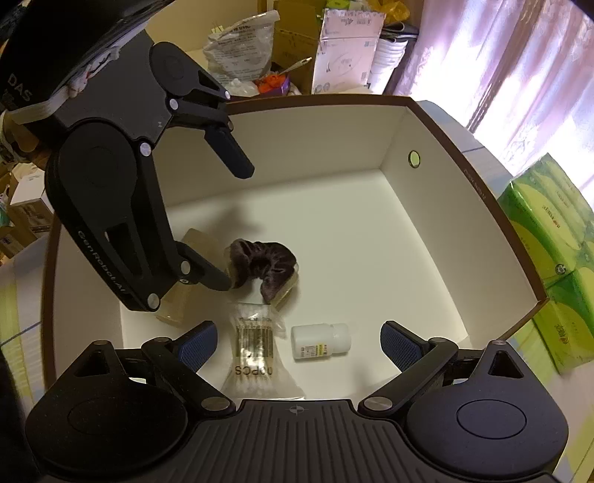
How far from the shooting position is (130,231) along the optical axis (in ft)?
0.333

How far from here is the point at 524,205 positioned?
0.229 metres

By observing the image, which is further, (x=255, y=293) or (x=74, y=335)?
(x=255, y=293)

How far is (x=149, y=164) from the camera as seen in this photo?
0.369 feet

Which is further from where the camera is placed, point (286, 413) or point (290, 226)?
point (290, 226)

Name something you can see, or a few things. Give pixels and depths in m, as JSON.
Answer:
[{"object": "bottle", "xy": [320, 341], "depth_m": 0.210}]

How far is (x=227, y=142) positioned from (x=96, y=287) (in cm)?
15.9

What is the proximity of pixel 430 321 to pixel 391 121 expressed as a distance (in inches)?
8.54

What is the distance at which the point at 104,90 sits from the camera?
0.278 ft

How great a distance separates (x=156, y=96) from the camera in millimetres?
115

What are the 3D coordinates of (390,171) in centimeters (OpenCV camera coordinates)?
(11.6, -10.6, 32.0)

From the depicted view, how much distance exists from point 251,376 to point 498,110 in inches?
55.30

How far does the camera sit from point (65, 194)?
0.250 feet

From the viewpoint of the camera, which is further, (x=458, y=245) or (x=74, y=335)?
(x=458, y=245)

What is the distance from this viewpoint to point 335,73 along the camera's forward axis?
0.937 metres

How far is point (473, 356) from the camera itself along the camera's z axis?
0.077 m

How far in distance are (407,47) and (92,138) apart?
1.516 m

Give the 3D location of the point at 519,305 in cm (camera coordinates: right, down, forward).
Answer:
(18.6, 4.0, 17.4)
